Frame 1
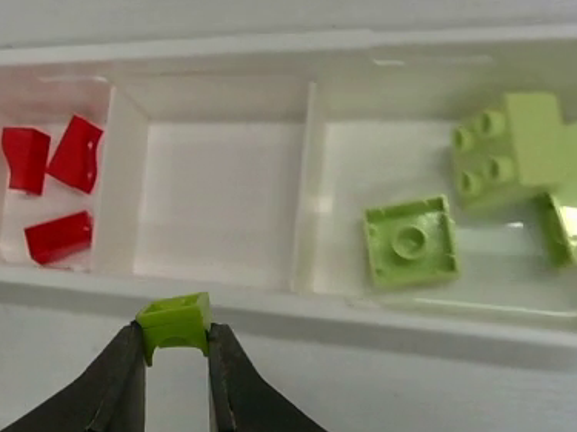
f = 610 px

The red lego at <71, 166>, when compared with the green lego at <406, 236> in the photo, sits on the left.
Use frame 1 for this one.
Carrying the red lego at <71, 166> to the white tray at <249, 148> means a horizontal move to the right in the frame.
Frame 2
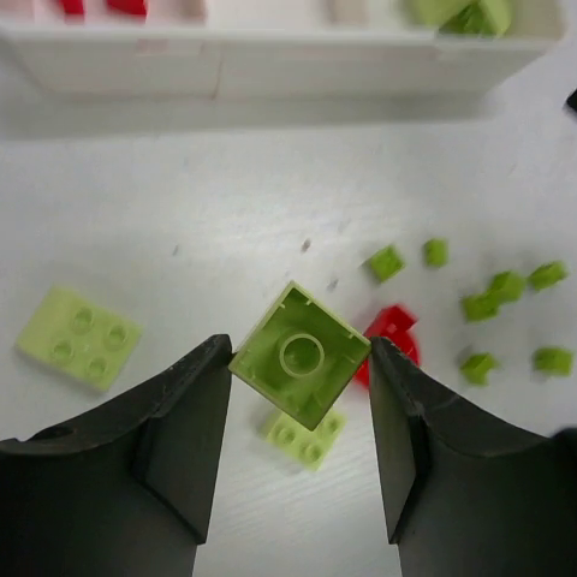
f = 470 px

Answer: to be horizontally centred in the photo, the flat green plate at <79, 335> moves right.
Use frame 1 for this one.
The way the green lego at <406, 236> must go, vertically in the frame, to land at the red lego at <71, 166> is up.
